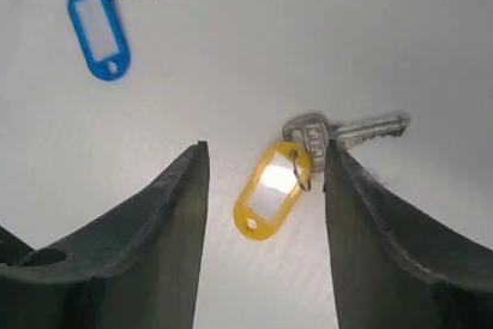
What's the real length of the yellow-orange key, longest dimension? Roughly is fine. 5 cm
